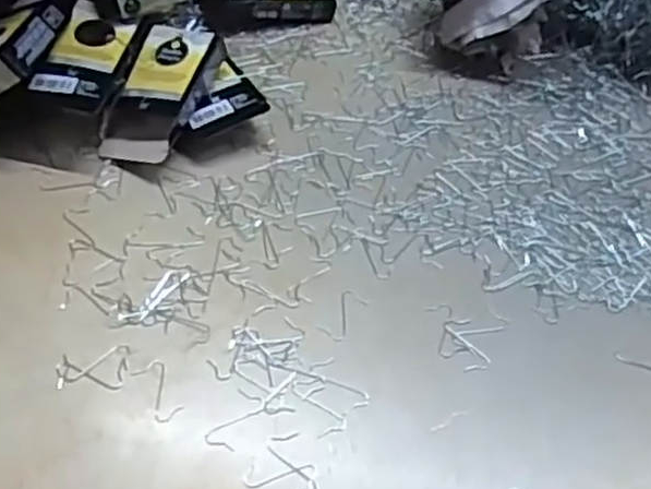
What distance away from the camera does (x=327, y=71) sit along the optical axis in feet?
1.90

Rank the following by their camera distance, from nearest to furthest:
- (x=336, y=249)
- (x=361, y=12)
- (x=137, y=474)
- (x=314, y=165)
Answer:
(x=137, y=474), (x=336, y=249), (x=314, y=165), (x=361, y=12)

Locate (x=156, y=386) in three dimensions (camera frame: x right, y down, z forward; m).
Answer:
(-0.089, 0.075, 0.396)

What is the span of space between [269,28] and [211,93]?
11.4cm

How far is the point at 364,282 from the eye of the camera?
453 millimetres

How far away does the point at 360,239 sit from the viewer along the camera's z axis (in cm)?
47.4

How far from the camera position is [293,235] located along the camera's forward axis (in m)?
0.47

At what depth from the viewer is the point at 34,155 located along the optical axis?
0.50 metres

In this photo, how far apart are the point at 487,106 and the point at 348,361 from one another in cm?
24.5

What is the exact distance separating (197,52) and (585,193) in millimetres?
272

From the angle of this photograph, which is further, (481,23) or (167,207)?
(481,23)

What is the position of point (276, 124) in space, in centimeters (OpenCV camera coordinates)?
(-3.4, -8.3, 53.6)

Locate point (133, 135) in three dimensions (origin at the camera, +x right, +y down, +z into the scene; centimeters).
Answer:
(-12.7, -7.2, 50.7)

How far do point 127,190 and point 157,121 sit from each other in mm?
50

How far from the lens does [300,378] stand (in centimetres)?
40.6

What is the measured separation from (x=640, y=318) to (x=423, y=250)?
13.2 cm

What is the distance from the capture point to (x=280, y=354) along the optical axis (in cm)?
41.5

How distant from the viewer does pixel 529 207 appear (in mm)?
498

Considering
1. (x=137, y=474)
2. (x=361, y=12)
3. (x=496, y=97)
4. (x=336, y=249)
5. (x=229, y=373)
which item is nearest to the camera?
(x=137, y=474)

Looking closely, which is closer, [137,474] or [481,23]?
[137,474]

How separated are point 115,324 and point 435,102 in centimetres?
28.5

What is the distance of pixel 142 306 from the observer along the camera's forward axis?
42.9 centimetres

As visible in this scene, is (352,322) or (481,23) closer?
(352,322)
